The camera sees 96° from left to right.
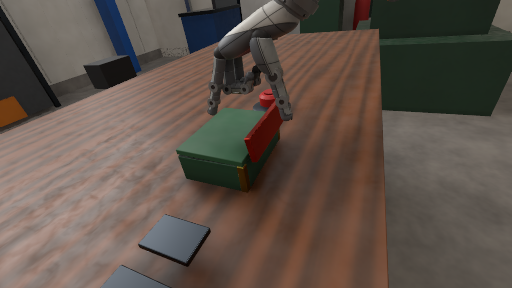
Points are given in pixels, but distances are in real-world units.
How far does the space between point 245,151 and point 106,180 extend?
0.915ft

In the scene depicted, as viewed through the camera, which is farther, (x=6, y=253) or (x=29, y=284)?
(x=6, y=253)

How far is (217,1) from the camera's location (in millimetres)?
3495

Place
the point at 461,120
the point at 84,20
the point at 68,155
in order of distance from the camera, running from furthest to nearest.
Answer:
the point at 84,20 → the point at 461,120 → the point at 68,155

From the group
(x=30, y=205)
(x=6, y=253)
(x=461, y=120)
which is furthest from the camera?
(x=461, y=120)

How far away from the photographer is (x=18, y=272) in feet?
0.961

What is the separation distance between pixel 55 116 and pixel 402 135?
87.10 inches

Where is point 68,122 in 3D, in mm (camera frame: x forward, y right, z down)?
(697, -559, -64)

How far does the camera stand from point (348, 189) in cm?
34.3

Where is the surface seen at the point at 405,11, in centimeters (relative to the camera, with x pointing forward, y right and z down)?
(205.6, 131.5, -116.5)

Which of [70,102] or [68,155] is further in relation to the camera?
[70,102]

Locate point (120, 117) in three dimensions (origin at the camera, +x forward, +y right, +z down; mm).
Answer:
(681, -395, -77)

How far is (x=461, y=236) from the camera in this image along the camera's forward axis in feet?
3.827

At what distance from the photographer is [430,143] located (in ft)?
5.943

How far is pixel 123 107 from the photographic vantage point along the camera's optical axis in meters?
0.748

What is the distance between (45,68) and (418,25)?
5344 millimetres

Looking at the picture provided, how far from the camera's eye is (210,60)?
45.94 inches

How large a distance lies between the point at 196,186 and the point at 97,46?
18.502 feet

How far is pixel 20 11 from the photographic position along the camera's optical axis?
3585mm

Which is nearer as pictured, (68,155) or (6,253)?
(6,253)

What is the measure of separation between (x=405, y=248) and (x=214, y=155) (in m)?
1.234

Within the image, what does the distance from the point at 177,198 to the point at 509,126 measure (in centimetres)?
263.7

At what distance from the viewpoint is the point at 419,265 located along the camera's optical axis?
3.530 ft
